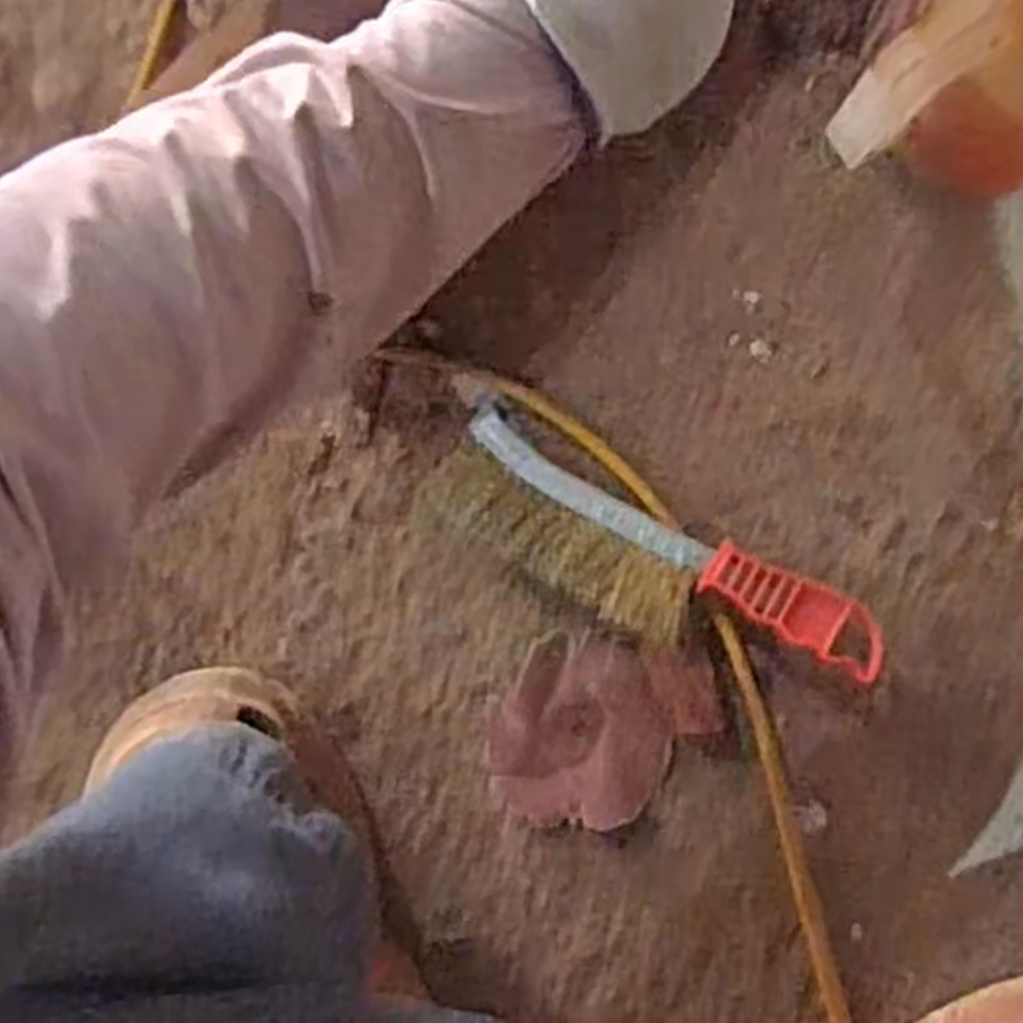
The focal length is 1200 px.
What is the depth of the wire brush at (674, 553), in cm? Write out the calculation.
Opposite edges: (468, 446), (883, 673)
Real size parallel to the image plane ≈ 22.5 cm
Size in the image = √((883 - 468)² + (673 - 446)²) = 473 px
Depth = focal length × real size / size in the image = 1200 × 22.5 / 473 = 57.1 cm
